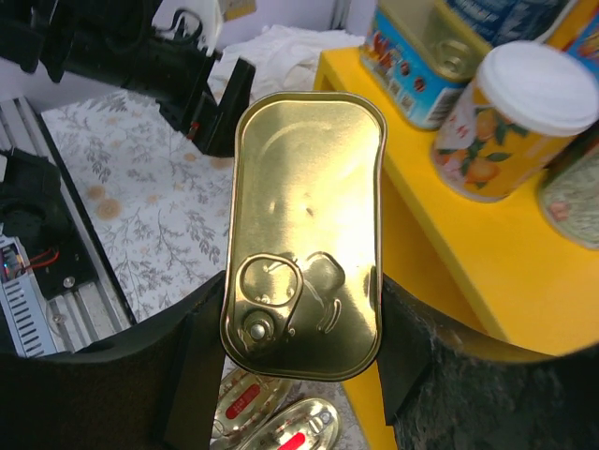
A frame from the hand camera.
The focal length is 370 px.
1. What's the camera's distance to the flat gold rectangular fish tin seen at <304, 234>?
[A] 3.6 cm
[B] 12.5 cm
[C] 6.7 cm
B
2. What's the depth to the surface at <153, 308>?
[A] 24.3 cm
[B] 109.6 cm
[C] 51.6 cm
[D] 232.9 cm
C
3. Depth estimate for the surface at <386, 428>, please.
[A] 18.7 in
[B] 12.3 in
A
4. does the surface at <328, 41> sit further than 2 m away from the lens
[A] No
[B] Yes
A
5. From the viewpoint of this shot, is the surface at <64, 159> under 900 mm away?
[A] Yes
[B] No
A
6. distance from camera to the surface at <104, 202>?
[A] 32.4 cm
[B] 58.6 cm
B
